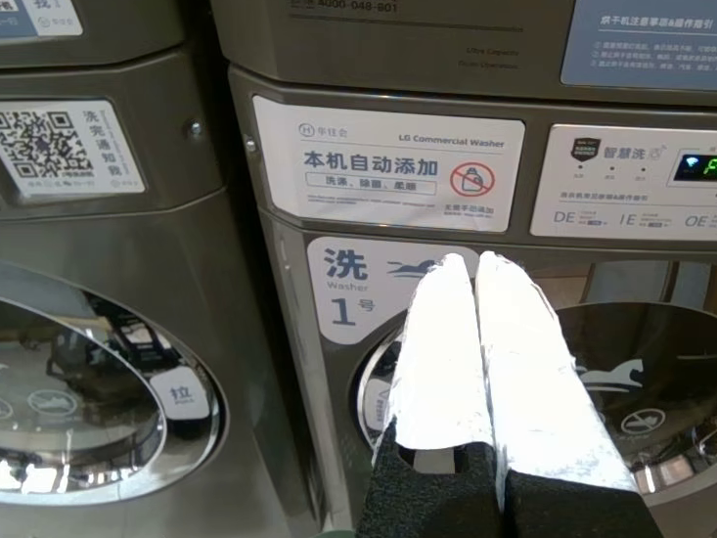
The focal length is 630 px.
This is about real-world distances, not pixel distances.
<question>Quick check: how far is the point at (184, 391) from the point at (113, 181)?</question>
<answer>About 320 millimeters.</answer>
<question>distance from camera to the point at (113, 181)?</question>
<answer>About 545 millimeters.</answer>
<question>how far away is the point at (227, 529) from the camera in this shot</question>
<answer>About 1103 millimeters.</answer>
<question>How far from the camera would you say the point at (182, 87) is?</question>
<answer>About 504 millimeters.</answer>
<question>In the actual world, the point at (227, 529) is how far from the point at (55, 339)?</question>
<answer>About 539 millimeters.</answer>
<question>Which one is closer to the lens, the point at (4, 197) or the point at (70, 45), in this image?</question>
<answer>The point at (70, 45).</answer>
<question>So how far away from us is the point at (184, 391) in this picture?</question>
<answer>About 780 millimeters.</answer>
